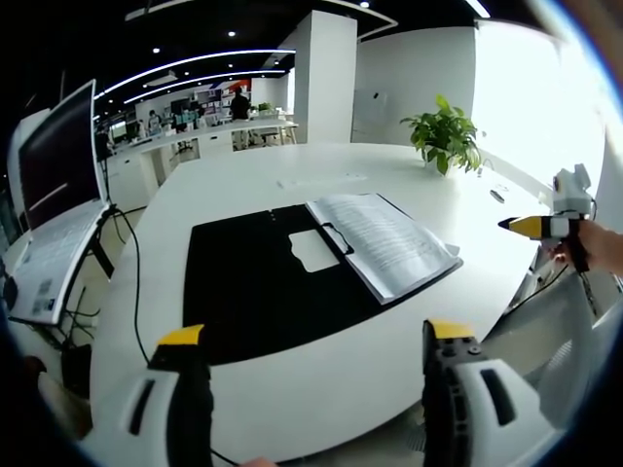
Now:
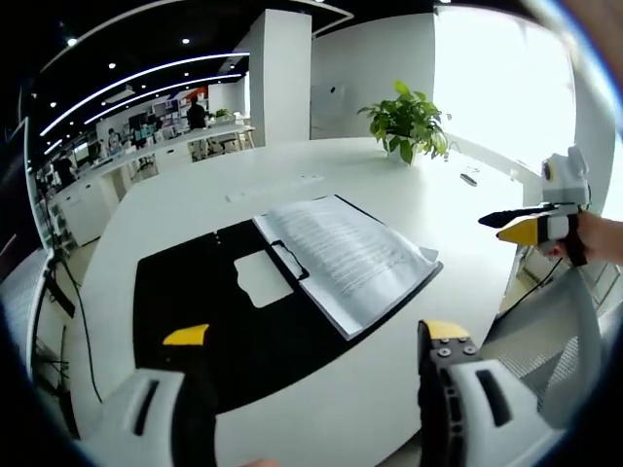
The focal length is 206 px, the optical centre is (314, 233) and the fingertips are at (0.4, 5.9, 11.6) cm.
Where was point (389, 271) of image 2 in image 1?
[419, 258]
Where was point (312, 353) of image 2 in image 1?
[353, 311]
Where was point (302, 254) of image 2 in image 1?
[348, 235]
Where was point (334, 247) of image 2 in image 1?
[375, 233]
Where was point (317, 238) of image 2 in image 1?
[361, 225]
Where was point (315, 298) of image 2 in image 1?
[358, 269]
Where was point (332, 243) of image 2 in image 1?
[373, 230]
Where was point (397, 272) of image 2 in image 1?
[425, 259]
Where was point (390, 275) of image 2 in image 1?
[420, 261]
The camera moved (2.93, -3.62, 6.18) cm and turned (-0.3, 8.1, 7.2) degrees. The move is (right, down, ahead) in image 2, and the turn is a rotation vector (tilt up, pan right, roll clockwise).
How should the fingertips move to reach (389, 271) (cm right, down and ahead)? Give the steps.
In image 1: (419, 258)
Lens distortion: too large to triangulate
Depth by eye ~ 28.7 cm
Right of the camera ~ 11.2 cm
Down from the camera ~ 5.7 cm
From the fingertips = (right, down, depth) - fingertips = (11.2, 5.7, 28.7) - (0.4, 5.9, 11.6) = (10.8, -0.2, 17.1) cm
Between the fingers? no
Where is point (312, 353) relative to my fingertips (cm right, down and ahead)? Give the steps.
In image 1: (353, 311)
Lens distortion: too large to triangulate
Depth by eye ~ 20.1 cm
Right of the camera ~ -0.1 cm
Down from the camera ~ 13.4 cm
From the fingertips = (right, down, depth) - fingertips = (-0.1, 13.4, 20.1) - (0.4, 5.9, 11.6) = (-0.5, 7.5, 8.5) cm
Between the fingers? no
